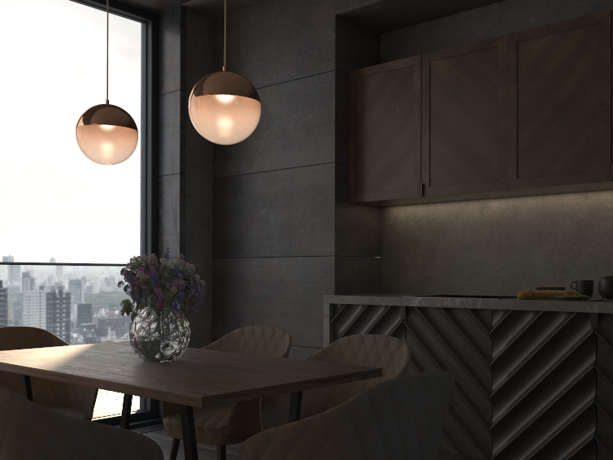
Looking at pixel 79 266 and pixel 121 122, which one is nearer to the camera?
pixel 121 122

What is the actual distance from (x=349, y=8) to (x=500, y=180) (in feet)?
4.97

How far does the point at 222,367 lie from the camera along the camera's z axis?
2.38 m

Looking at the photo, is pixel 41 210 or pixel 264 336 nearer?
pixel 264 336

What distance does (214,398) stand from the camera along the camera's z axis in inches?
72.0

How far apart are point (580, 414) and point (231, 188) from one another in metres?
2.93

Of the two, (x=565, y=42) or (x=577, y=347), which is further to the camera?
(x=565, y=42)

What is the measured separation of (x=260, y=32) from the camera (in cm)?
516

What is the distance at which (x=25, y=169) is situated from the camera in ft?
15.2

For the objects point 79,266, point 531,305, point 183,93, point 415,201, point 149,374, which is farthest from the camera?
point 183,93

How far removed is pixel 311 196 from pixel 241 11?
155 cm

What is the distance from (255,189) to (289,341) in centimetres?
209

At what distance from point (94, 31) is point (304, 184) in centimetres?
181

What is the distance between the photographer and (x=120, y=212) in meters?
5.14

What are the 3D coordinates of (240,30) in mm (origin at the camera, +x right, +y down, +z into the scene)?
(-478, -1443, 5307)

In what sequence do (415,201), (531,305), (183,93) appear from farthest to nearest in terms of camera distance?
1. (183,93)
2. (415,201)
3. (531,305)

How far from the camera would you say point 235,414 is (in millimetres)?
2887

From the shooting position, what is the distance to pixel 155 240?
5.30m

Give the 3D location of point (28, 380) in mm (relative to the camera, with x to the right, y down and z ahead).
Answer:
(-1051, 570, 2711)

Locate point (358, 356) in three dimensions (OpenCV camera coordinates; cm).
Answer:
(21, 52, 293)

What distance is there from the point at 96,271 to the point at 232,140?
115 inches

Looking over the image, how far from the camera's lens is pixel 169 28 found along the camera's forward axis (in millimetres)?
5324

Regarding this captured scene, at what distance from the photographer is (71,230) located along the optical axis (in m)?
4.85
